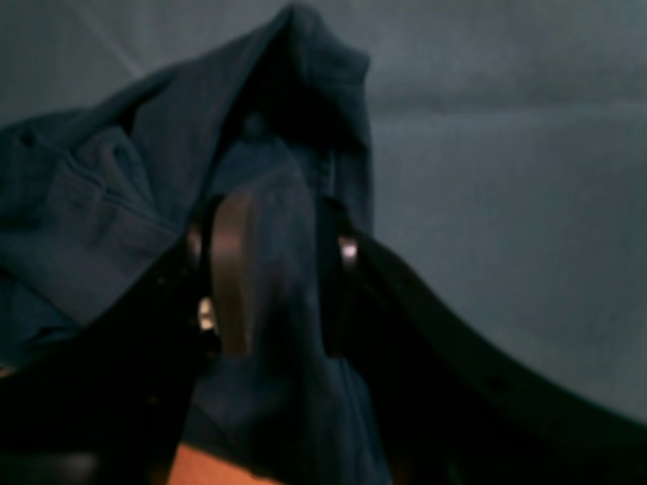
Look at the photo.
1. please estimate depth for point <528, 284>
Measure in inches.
About 7.2 in from the camera.
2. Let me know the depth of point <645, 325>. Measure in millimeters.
Point <645, 325> sits about 172 mm away.
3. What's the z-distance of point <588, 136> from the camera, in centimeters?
Maybe 18.5 cm.
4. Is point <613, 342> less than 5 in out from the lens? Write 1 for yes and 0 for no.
0
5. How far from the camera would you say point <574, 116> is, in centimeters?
That's 18.7 cm.
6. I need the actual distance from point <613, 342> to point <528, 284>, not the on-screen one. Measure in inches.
It's about 1.6 in.
